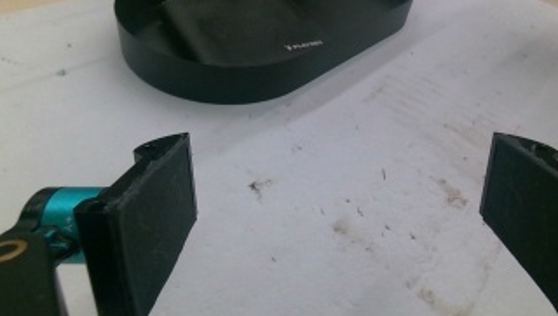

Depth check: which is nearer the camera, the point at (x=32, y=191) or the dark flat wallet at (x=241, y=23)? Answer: the point at (x=32, y=191)
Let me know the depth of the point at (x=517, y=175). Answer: roughly 8.7 centimeters
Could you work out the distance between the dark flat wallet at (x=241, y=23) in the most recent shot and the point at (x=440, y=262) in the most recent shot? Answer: roughly 21.8 centimeters
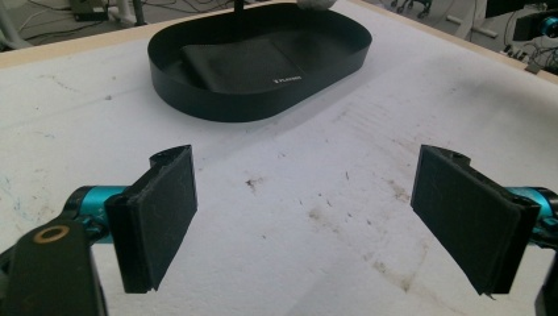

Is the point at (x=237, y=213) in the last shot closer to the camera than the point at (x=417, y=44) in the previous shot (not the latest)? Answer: yes
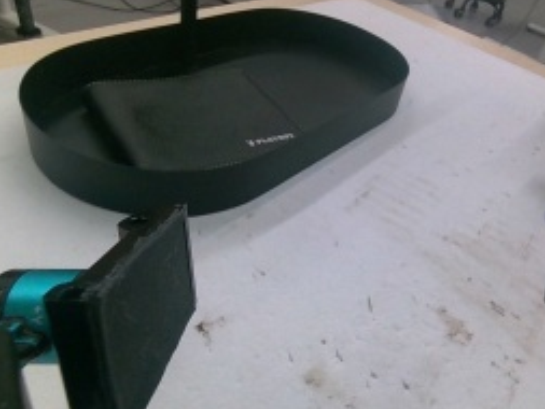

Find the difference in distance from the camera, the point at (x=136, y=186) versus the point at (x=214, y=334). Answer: roughly 3.8 centimeters
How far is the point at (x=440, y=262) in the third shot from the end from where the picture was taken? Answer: roughly 18.6 centimeters
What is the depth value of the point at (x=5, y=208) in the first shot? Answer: roughly 18.4 centimeters
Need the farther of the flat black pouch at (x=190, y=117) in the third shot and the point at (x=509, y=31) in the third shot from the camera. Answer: the point at (x=509, y=31) in the third shot
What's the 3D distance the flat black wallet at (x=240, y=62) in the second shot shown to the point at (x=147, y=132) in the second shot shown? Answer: roughly 12.2 centimeters
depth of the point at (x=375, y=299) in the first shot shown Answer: roughly 17.0 centimeters
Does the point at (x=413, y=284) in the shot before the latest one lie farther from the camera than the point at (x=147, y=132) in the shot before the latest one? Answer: no
